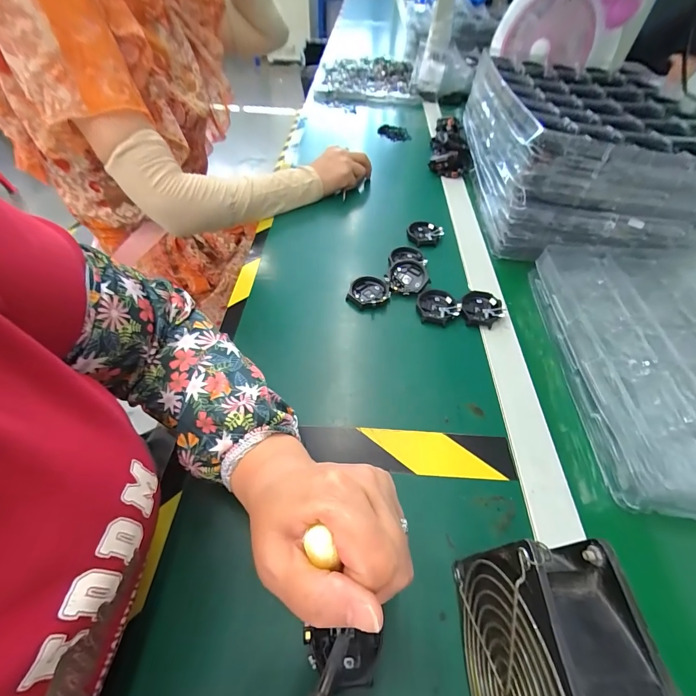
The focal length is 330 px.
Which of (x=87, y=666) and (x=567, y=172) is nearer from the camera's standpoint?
(x=87, y=666)

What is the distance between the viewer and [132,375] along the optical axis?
254 millimetres

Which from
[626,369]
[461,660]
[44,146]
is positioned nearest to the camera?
[461,660]

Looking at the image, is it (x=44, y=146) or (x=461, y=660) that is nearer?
(x=461, y=660)

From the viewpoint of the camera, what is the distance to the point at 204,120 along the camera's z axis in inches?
23.14

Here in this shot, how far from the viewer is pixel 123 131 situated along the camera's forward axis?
1.317ft

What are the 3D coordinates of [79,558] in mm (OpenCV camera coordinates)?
(-129, 101, 157)

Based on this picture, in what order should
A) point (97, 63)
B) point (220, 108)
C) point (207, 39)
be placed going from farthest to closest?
point (220, 108), point (207, 39), point (97, 63)

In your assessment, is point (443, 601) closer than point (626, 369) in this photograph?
Yes

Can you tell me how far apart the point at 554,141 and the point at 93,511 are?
0.543 m

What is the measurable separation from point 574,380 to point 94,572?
0.410 metres

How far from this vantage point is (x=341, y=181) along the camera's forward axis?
1.840 ft

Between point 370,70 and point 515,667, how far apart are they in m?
1.371

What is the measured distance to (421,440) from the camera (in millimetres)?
301

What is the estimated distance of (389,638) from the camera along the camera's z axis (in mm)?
222

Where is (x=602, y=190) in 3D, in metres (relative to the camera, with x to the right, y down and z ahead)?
(0.317, -0.196, 0.408)

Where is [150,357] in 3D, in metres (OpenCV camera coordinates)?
(-0.154, 0.008, 0.254)

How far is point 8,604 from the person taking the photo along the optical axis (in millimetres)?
137

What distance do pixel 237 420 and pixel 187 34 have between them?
0.744 metres

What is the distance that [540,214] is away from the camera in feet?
1.421

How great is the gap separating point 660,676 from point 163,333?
12.93 inches

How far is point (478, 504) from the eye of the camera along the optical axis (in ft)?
0.884

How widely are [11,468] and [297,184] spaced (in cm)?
49.2
